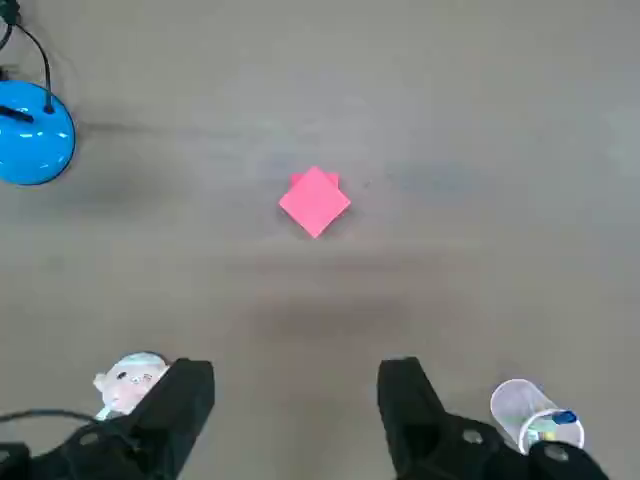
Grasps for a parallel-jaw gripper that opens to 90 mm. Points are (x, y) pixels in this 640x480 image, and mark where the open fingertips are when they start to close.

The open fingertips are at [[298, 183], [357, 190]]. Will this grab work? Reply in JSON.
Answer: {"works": false, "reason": "finger_hits_object"}

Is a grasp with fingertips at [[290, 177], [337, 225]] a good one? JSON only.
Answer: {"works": true}

